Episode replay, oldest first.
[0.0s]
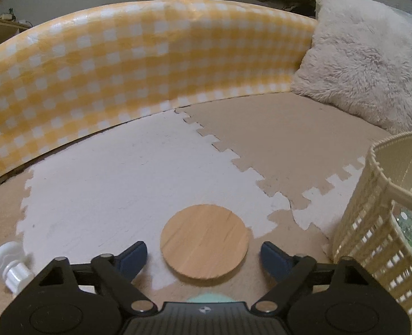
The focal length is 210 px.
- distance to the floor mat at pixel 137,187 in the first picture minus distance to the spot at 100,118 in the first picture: -10.3 cm
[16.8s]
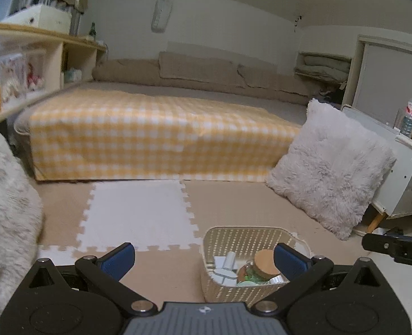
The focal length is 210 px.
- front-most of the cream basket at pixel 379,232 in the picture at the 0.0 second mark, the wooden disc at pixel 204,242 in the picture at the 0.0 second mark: the cream basket
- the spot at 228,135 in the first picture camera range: 31.0 cm
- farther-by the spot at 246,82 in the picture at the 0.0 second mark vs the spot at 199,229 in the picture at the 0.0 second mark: 29.1 cm
